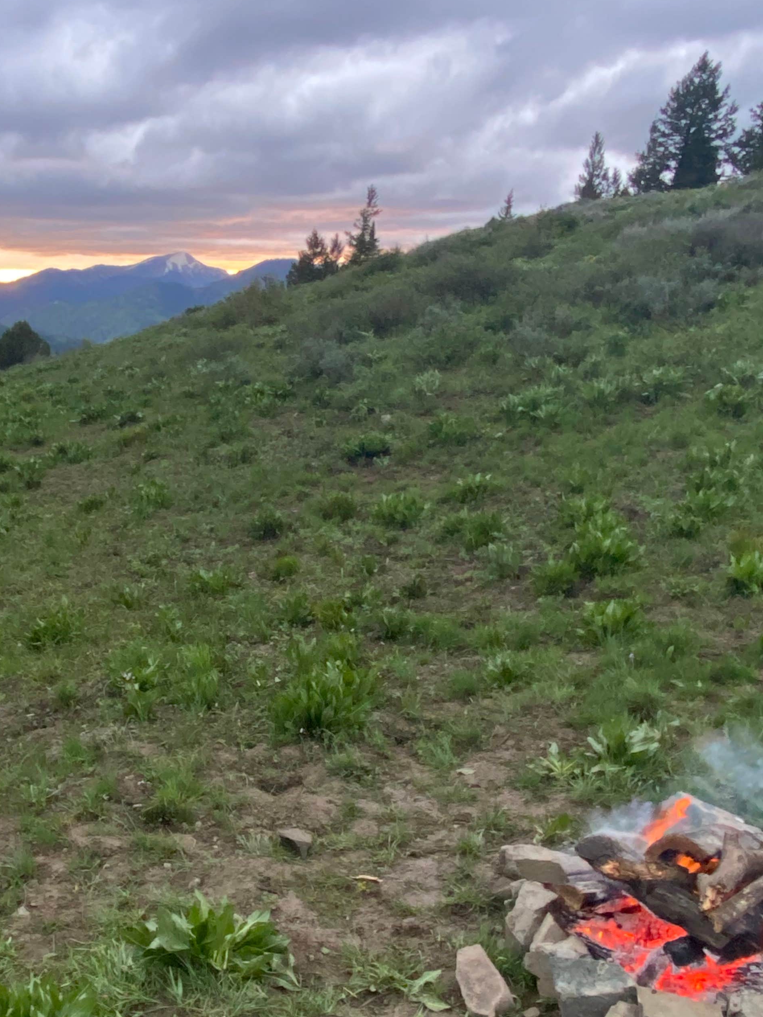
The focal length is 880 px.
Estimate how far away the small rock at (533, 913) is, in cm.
458.6
